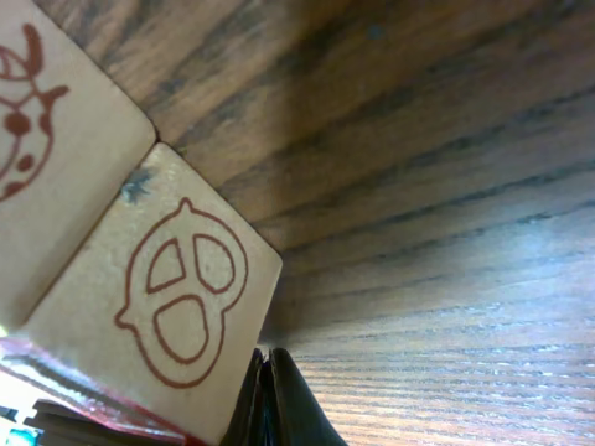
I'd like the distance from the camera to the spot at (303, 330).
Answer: approximately 88mm
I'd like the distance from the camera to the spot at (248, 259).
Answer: approximately 64mm
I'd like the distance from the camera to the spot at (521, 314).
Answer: approximately 65mm
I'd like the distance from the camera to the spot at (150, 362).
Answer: approximately 49mm
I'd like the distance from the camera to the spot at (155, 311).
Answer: approximately 50mm
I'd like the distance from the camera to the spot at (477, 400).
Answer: approximately 91mm
